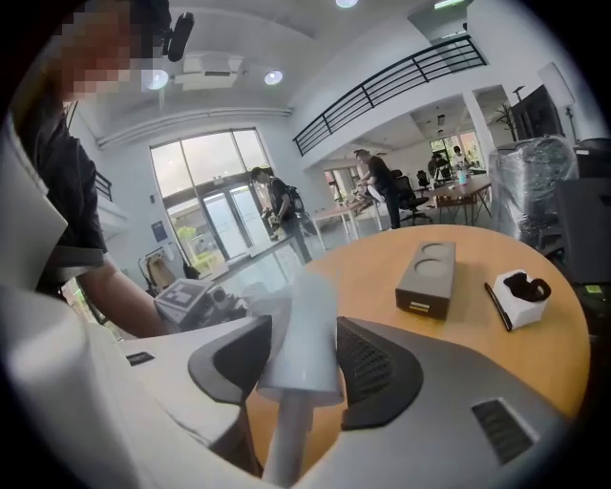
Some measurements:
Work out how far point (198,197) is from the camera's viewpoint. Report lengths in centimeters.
About 382.9 centimeters from the camera.
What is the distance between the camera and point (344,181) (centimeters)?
Maybe 760.8 centimeters.
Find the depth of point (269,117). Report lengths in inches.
Close to 192.0 inches.
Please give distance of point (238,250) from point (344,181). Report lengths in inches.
About 256.9 inches.
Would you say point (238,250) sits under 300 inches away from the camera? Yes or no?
yes
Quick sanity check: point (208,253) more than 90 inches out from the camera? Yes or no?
yes
